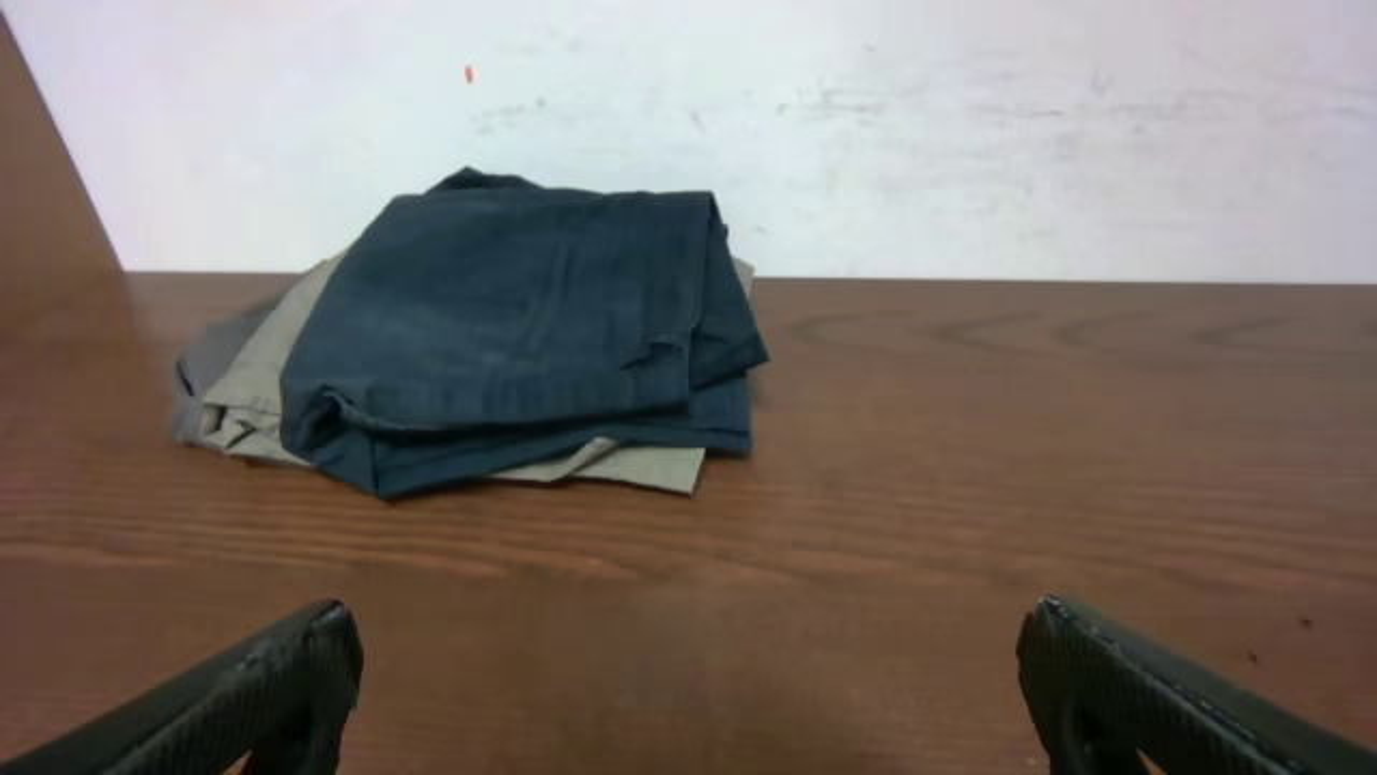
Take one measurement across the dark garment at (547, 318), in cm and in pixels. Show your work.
Actual size ≈ 25.2 cm
Endpoints: (293, 350), (744, 294)
Size in the image = √((744 - 293)² + (350 - 294)²) = 454 px
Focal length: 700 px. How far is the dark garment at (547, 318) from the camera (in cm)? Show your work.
Depth = focal length · actual size / size in the image = 700 · 25.2 / 454 = 38.9 cm
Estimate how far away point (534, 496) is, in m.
0.367
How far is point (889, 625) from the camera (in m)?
0.296
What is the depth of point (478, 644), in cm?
28.7
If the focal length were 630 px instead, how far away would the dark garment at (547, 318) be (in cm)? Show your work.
Depth = focal length · actual size / size in the image = 630 · 25.2 / 454 = 35.0 cm
